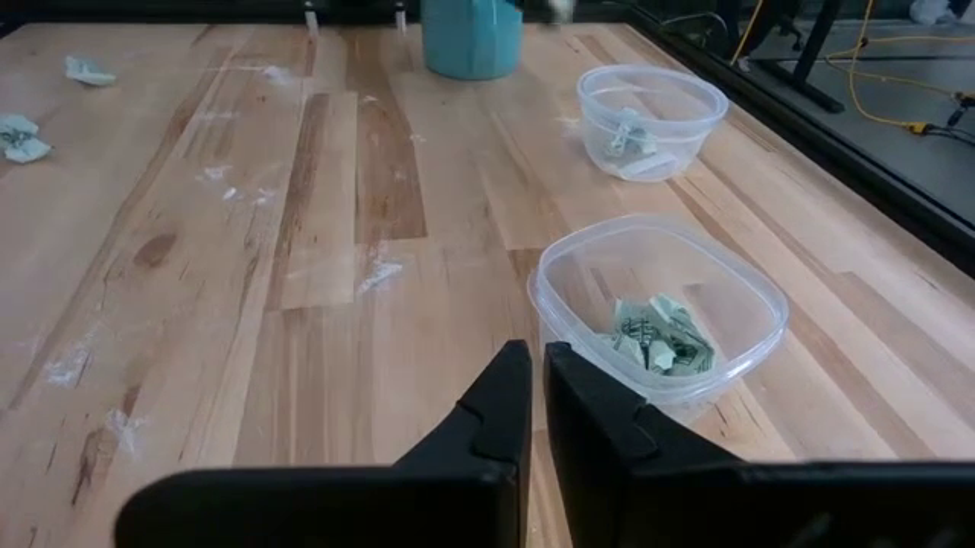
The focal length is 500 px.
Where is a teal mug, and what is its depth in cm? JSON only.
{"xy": [473, 28], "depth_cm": 45.1}
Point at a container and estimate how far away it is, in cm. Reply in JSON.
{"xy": [681, 264], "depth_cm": 29.6}
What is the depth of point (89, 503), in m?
0.17
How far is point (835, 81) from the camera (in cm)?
279.6
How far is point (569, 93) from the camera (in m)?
0.48
